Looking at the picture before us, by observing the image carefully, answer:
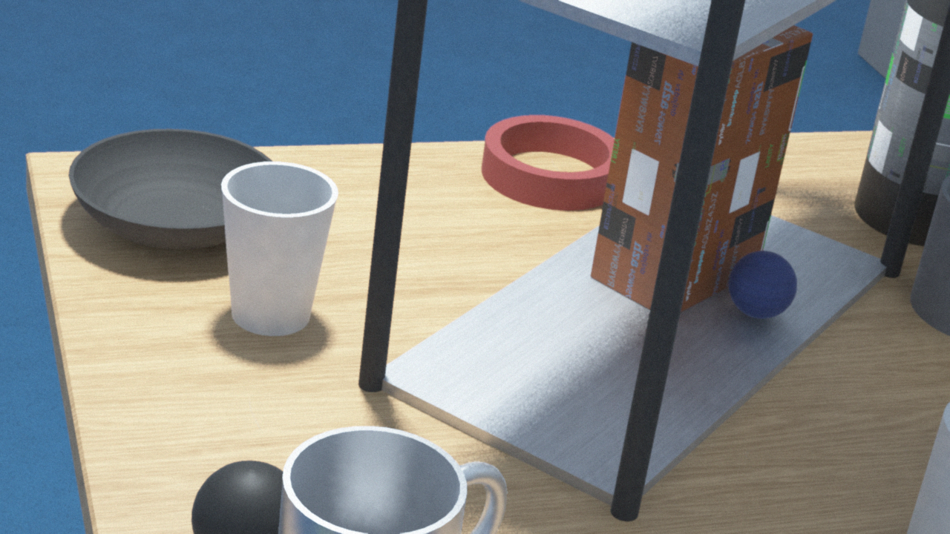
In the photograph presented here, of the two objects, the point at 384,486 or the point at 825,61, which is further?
the point at 825,61

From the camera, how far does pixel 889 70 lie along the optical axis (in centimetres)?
120.3

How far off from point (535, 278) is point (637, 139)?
113 millimetres

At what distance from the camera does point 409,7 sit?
87.3cm

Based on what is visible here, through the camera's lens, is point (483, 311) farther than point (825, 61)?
No

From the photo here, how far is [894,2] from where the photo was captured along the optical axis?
9.865ft

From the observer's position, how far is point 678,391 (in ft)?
3.319

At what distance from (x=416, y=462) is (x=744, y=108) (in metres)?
0.341

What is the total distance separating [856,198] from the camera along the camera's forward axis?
125.6cm

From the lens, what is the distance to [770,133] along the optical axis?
1.073 meters

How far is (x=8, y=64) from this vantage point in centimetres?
269.0

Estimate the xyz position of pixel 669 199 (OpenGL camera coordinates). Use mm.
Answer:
(114, 40, -1048)

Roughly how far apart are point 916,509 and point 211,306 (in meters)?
0.415

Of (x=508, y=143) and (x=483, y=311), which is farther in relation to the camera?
(x=508, y=143)

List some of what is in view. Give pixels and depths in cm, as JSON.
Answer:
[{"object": "ball", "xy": [762, 284], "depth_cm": 106.6}, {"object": "box", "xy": [732, 172], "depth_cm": 105.8}]

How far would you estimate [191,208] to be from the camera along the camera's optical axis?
3.716 feet

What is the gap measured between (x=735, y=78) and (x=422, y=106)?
1744 millimetres

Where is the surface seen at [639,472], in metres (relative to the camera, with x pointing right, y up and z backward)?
(0.083, -0.103, -0.898)
